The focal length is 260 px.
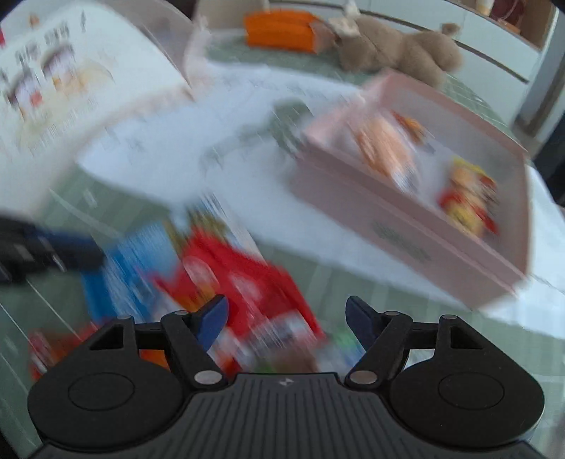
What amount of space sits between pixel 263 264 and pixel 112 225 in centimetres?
15.5

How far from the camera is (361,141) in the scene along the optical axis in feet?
0.588

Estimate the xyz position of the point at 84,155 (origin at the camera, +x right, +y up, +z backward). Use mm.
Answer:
(-250, 103, -248)

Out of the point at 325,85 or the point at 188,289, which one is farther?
the point at 325,85

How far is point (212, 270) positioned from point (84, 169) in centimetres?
23.2

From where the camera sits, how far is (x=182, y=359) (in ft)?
0.203

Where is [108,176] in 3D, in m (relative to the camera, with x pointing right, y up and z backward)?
(-0.197, 0.068, -0.242)

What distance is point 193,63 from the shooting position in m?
0.352

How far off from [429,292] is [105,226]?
0.290 metres

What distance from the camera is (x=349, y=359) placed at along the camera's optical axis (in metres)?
0.158

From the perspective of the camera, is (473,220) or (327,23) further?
(327,23)

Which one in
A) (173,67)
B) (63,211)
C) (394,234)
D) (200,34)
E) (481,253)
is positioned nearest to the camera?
(481,253)

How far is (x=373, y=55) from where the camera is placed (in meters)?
0.323

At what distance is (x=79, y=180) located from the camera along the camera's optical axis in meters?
0.235

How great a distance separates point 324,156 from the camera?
0.166 metres

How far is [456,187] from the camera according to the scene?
208 mm

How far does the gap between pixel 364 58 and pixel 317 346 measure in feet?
1.325
